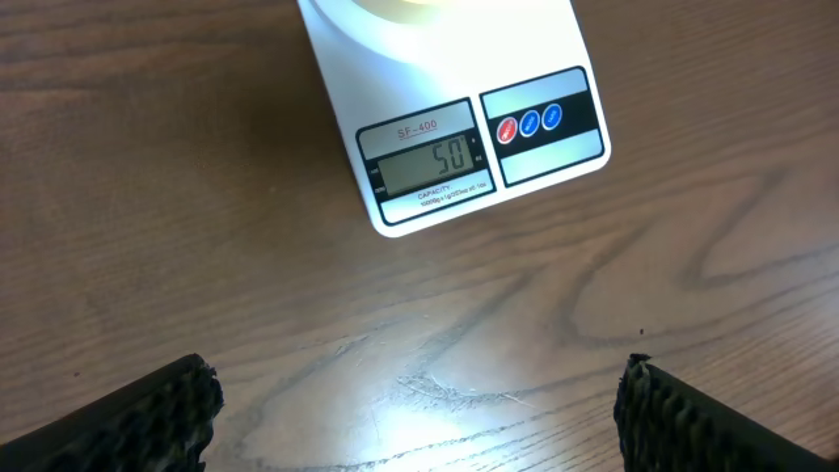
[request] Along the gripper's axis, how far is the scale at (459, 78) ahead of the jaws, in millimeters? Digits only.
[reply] 181
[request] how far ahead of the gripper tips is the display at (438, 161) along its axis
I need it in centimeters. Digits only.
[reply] 16.2
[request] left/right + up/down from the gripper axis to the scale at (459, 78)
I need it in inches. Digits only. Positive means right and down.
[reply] [0.8, -1.9]
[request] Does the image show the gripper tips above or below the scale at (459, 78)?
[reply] below
